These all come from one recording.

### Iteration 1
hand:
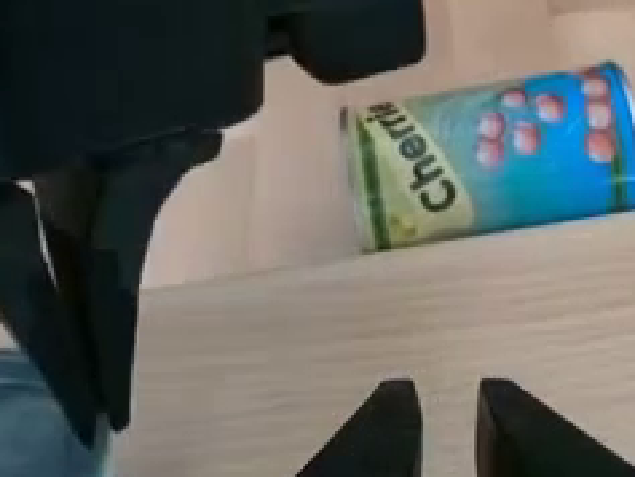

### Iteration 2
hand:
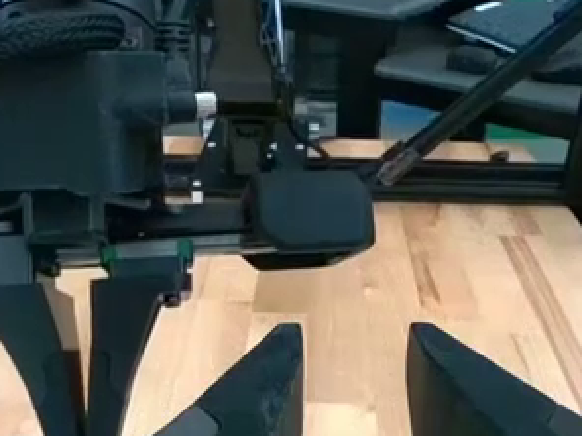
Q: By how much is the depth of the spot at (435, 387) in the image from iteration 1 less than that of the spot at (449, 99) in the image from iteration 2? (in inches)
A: 24.8 inches
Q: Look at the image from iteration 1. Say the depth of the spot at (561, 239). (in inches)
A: about 11.1 inches
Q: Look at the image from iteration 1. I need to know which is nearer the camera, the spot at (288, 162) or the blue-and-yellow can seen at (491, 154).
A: the blue-and-yellow can seen at (491, 154)
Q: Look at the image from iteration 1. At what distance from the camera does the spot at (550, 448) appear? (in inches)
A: about 3.2 inches
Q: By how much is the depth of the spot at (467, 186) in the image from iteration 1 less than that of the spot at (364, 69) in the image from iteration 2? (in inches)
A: 27.5 inches
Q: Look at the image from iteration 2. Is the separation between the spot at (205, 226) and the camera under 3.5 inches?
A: no
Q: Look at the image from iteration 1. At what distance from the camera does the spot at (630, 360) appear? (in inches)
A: about 9.9 inches
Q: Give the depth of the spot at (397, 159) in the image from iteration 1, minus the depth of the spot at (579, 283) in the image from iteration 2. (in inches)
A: -11.0 inches
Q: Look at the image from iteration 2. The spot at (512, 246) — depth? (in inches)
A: about 24.5 inches
